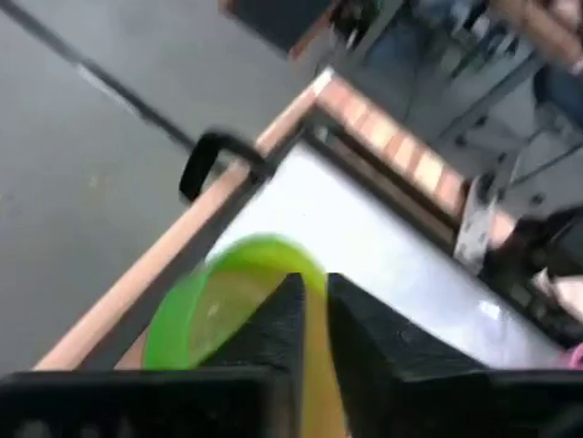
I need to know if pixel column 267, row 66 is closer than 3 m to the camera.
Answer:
yes
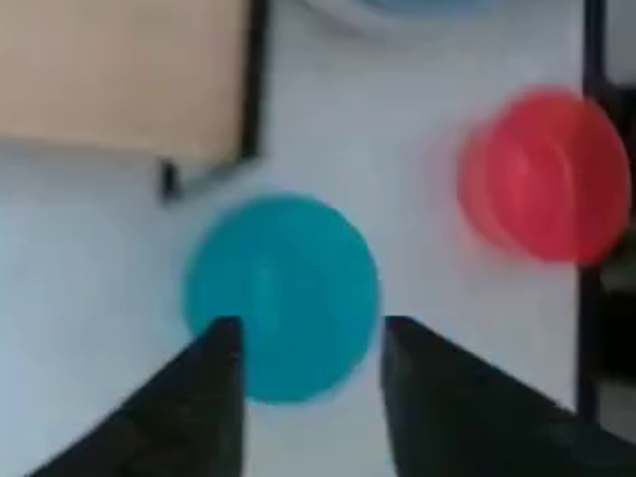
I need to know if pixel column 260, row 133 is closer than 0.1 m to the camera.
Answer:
no
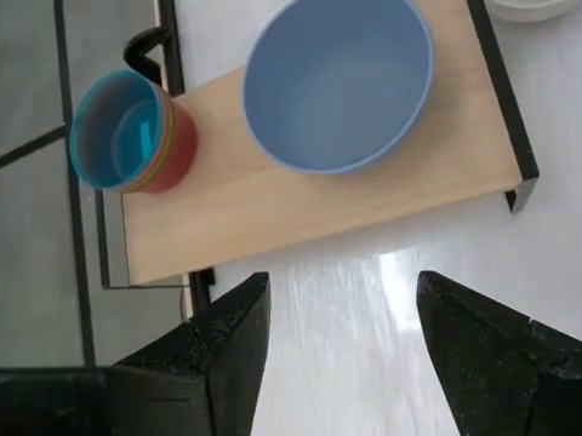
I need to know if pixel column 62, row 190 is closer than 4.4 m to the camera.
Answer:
yes
